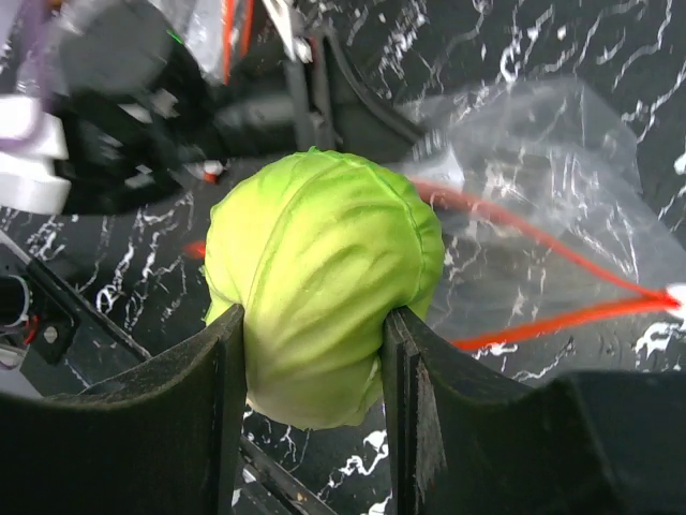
Measure the width of the ball from the image. Use metres.

0.062 meters.

what is distance of the ball to the camera
Use metres.

0.117 meters.

